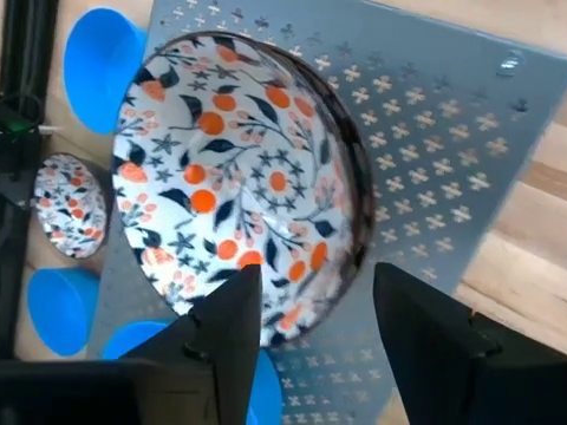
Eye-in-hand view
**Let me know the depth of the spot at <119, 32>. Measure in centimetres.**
~39.4 centimetres

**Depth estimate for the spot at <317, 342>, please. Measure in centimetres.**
~21.6 centimetres

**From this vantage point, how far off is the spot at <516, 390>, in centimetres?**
~5.0 centimetres

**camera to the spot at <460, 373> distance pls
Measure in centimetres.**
~6.3 centimetres

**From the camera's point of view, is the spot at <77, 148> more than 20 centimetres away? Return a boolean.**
true

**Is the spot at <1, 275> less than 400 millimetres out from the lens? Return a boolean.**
false

